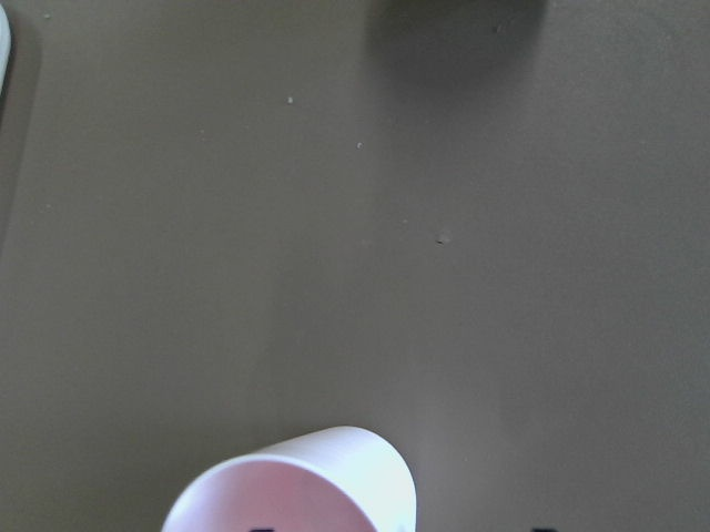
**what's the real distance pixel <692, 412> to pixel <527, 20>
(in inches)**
6.8 inches

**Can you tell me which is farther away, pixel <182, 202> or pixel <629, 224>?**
Pixel <182, 202>

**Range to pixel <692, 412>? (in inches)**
7.6 inches

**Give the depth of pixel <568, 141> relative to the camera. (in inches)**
8.4 inches

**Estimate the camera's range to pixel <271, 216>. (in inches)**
9.7 inches

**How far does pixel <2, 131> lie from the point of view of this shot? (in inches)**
11.6 inches

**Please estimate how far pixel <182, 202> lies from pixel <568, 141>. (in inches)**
7.2 inches

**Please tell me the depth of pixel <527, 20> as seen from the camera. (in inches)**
8.7 inches

